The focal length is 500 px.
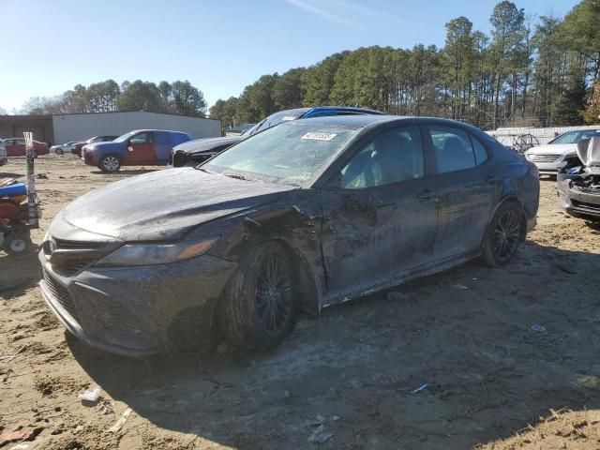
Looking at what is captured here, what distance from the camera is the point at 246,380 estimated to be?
3.02 m

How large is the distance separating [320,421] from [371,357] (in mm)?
829

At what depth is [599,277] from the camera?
5.17 m

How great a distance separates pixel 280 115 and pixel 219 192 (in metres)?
7.40

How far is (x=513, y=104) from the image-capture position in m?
69.7

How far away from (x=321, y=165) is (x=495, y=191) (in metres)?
2.26

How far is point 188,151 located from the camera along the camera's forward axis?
10.0 m

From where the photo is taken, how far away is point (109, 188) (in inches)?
151

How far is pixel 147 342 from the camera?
2.80 meters

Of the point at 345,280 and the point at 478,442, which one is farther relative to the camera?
the point at 345,280

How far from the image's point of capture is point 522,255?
5.98 metres

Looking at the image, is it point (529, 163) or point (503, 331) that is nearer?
point (503, 331)

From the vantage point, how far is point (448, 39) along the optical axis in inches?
2820

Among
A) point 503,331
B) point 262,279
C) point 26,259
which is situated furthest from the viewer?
point 26,259

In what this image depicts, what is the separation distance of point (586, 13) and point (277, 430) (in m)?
64.5

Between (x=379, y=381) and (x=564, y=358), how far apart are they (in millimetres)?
1371

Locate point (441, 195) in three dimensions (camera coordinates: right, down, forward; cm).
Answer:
(123, -26, 438)

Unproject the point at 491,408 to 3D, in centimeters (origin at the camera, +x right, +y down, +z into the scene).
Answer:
(107, 102, 279)

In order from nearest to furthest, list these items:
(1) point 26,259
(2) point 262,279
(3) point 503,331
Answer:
(2) point 262,279 < (3) point 503,331 < (1) point 26,259

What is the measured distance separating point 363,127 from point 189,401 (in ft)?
8.04

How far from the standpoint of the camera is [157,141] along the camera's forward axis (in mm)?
18828

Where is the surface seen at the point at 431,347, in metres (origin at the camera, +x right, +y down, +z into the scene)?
(0.93, 0.86, 3.54)
